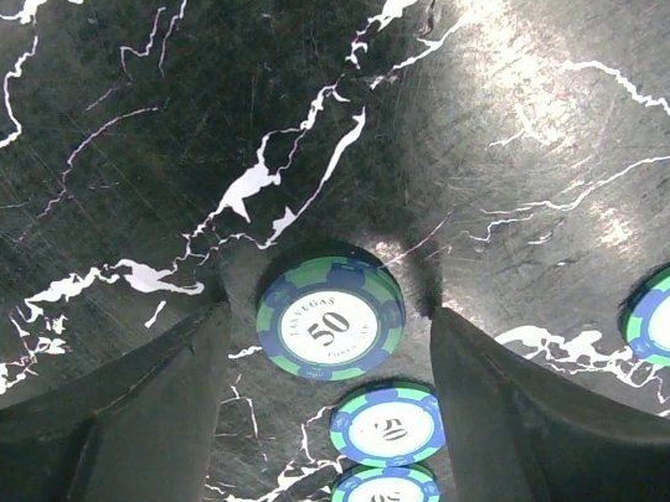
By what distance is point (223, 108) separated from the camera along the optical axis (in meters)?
0.12

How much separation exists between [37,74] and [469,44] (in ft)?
0.30

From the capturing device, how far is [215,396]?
138 mm

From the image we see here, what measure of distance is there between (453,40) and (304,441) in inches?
5.27

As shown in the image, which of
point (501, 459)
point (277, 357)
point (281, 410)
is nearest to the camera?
point (501, 459)

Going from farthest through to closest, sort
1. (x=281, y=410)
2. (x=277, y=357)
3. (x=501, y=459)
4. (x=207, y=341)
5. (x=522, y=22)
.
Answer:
(x=281, y=410)
(x=277, y=357)
(x=207, y=341)
(x=522, y=22)
(x=501, y=459)

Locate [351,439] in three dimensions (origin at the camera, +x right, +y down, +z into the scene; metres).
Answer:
(0.006, 0.063, 0.177)

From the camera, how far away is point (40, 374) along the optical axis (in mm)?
160

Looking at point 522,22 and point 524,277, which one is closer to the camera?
point 522,22

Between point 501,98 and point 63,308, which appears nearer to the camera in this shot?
point 501,98

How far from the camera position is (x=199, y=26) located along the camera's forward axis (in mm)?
108

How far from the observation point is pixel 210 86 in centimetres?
11.4

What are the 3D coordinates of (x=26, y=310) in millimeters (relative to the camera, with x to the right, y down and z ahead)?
(-85, 16, 146)

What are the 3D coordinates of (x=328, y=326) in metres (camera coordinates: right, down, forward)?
(-0.002, 0.020, 0.145)

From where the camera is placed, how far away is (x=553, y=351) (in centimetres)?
16.2

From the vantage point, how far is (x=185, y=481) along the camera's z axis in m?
0.11

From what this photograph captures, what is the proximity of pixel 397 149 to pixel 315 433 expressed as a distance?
0.10 metres

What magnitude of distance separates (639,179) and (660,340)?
55mm

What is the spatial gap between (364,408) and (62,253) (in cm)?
9.8

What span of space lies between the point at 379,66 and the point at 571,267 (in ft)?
0.25

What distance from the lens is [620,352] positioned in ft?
0.53

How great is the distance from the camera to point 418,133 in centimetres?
12.2

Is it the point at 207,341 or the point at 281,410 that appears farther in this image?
the point at 281,410
